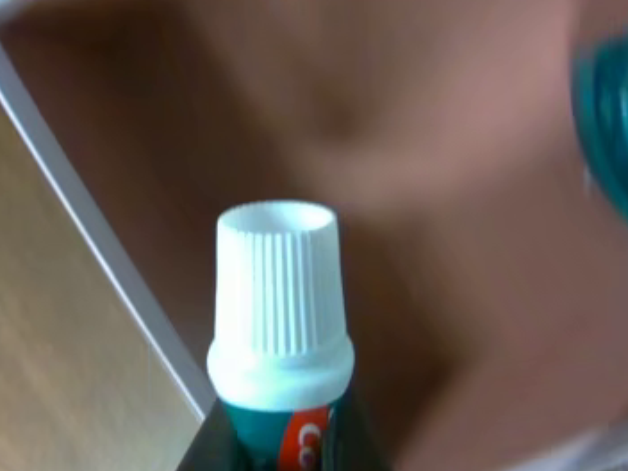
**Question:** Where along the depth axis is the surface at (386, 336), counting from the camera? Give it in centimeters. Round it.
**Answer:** 25 cm or so.

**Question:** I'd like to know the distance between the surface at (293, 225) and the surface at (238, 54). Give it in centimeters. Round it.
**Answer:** Best guess: 17 cm.

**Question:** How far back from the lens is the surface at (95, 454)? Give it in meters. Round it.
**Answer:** Estimated at 0.28 m.

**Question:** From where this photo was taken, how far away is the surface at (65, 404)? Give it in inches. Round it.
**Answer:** The camera is 11 in from the surface at (65, 404).

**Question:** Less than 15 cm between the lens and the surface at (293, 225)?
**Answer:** yes

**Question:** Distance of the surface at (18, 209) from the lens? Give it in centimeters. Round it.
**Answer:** The surface at (18, 209) sits about 25 cm away.

